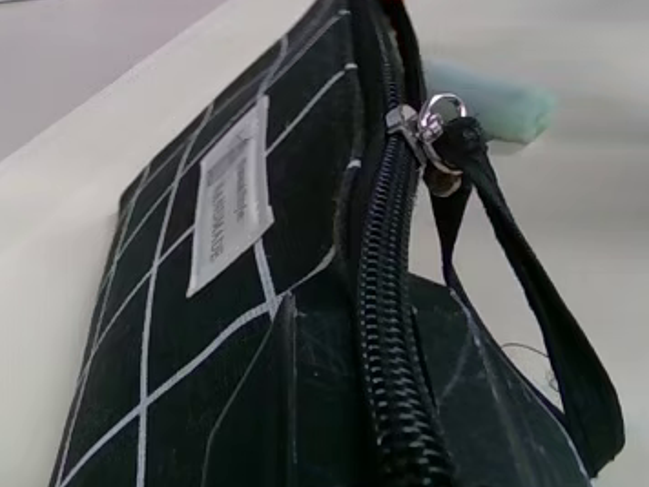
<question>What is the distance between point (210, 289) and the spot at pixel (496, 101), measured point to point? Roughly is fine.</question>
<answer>7 inches</answer>
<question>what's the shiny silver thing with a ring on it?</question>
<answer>It's a metal zipper pull with a ring attached.</answer>
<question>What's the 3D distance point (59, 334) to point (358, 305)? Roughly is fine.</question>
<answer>7 inches</answer>
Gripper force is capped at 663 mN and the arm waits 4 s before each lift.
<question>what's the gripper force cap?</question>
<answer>663 mN</answer>
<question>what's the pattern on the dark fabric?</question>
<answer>It has a grid of thin white lines on a black background.</answer>
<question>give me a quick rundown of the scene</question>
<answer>A black zippered pouch with a white check pattern and a sewn-on label fills most of the view, with a black strap loop hanging off its side. It sits on a pale surface, and a blurry light teal object lies behind it.</answer>
